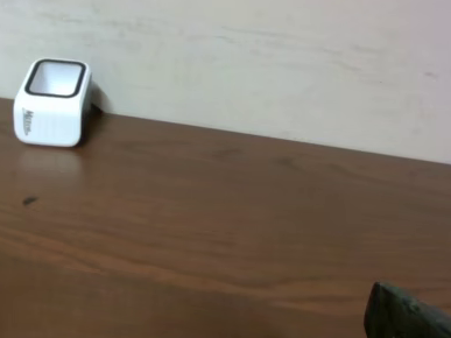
Input: With 30cm more along my pointing direction, would I still be short of the small white scanner at (51, 101)? Format: JSON
Output: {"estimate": true}
Input: What lateral offset do the fingertips have to make up to be aligned with the small white scanner at (51, 101), in centimetres? Roughly is fine. Format: JSON Count right as positive.
Output: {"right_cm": -16}
